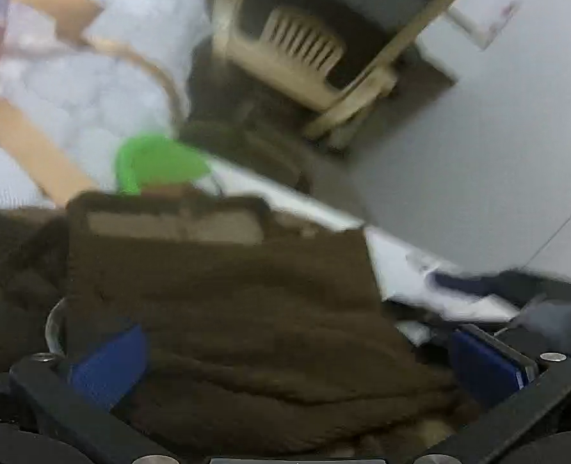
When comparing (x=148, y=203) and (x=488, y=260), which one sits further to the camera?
(x=488, y=260)

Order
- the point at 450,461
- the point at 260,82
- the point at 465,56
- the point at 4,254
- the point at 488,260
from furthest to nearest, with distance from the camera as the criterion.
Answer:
the point at 465,56, the point at 488,260, the point at 260,82, the point at 4,254, the point at 450,461

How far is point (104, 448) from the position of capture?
0.065m

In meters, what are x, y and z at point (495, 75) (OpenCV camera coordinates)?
(0.698, -0.518, 1.429)

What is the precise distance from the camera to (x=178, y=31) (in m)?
0.633

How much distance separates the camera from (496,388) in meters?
0.105

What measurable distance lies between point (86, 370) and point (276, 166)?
1.430 meters

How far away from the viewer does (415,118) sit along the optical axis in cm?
175.2

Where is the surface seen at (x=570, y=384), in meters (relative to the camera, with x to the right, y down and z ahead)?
(0.056, 0.031, 0.079)

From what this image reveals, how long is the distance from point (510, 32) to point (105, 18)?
4.607 feet

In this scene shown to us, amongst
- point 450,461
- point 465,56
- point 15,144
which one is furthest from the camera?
point 465,56

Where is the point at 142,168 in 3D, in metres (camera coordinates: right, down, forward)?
(-0.103, -0.045, 0.332)

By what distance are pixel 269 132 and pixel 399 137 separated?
22.95 inches

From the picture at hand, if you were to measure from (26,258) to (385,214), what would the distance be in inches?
63.83

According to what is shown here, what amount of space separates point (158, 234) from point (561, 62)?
134.9 centimetres

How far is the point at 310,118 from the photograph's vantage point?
114.5 cm

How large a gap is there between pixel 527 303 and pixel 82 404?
327 millimetres

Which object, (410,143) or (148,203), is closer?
(148,203)

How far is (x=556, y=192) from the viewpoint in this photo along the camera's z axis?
108.9 cm

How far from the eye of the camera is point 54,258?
198 millimetres

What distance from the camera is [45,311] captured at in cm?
18.6

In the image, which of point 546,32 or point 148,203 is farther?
point 546,32

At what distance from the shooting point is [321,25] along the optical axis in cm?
104.9
